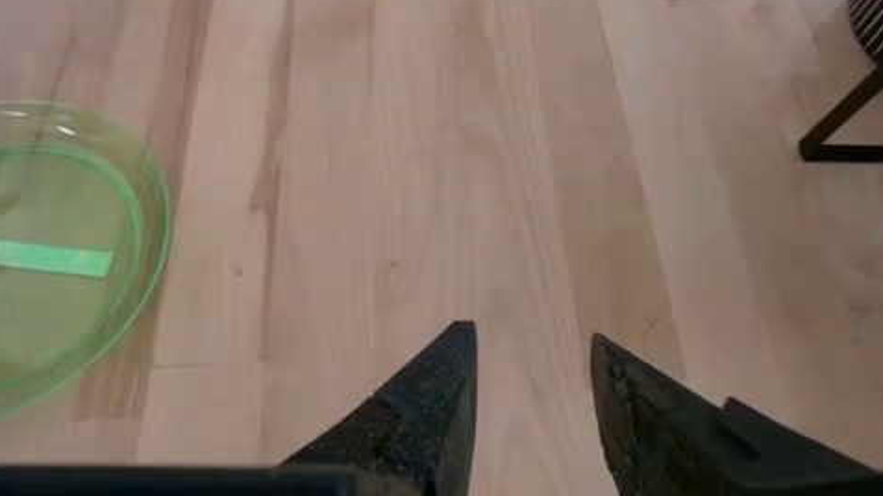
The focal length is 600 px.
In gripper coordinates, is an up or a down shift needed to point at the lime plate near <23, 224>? Down
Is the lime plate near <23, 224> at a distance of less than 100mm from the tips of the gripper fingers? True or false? False
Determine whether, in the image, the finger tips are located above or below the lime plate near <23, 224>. Below
